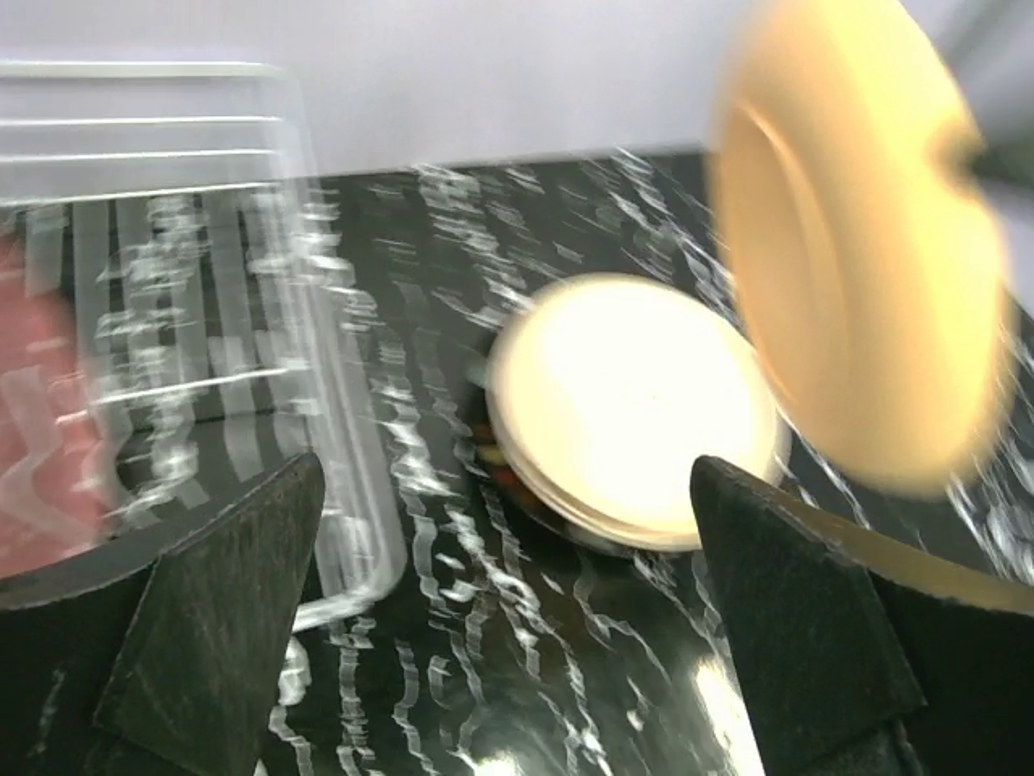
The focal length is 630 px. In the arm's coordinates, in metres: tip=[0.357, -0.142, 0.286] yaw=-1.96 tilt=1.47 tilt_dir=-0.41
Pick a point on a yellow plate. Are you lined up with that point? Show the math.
Yellow plate: pixel (863, 251)
Spot straight below the gripper: (415, 684)
Offset right in the image ≈ 0.099 m
Offset up in the image ≈ 0.071 m
Image right, in the arm's axes = (cos(yaw), sin(yaw)) = (cos(-1.96), sin(-1.96)) = (-0.379, -0.925)
Image up, in the arm's axes = (-sin(yaw), cos(yaw)) = (0.925, -0.379)
Move = offset right × image right + offset up × image up = 0.099 × (-0.379, -0.925) + 0.071 × (0.925, -0.379) = (0.028, -0.118) m
Goal = tip + move = (0.357, -0.142) + (0.028, -0.118) = (0.385, -0.260) m
Length of the move = √(0.028² + (-0.118)²) = 0.121 m
Lined up (within 0.02 m)? 0.121 ≥ 0.02, so no
